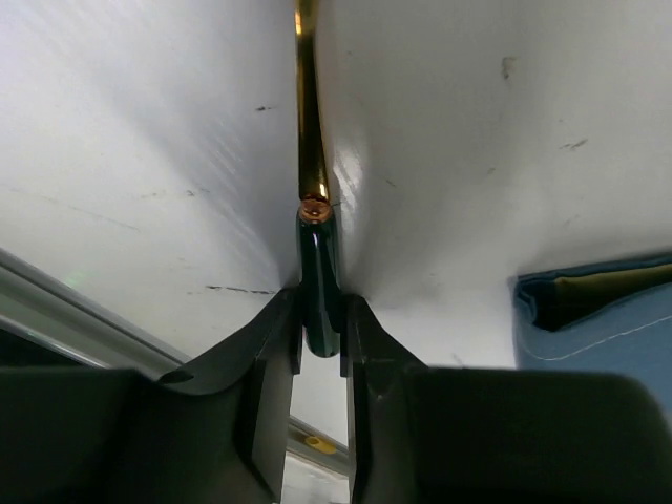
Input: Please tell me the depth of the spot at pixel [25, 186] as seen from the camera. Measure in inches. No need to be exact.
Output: Approximately 4 inches.
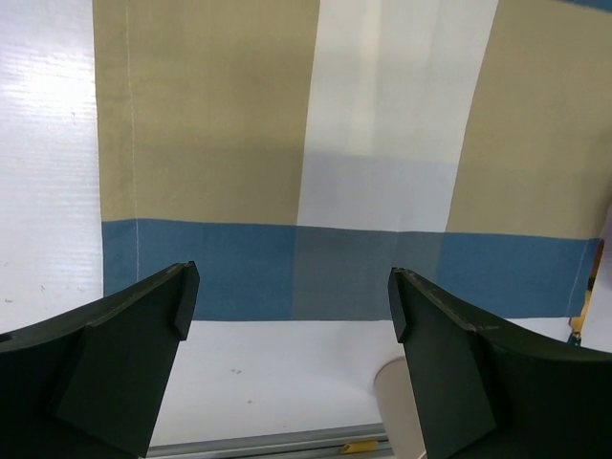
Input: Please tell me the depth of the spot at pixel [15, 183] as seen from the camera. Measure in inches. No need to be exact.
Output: Approximately 10 inches.
